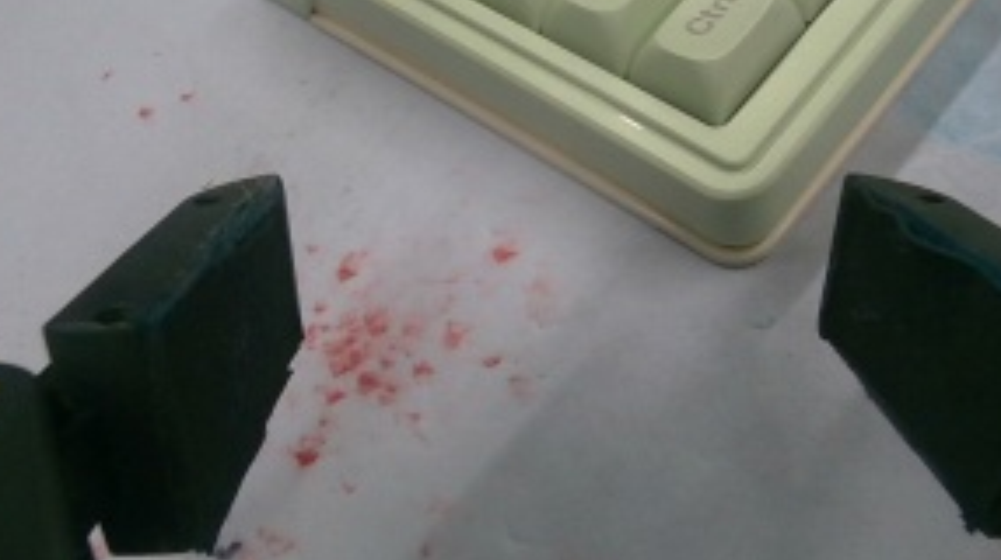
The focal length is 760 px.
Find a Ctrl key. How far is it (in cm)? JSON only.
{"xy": [736, 26], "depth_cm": 11.2}
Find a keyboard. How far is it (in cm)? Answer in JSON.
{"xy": [677, 12], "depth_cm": 11.7}
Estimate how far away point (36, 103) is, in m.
0.21
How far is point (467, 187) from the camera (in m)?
0.15
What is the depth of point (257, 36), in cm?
19.1
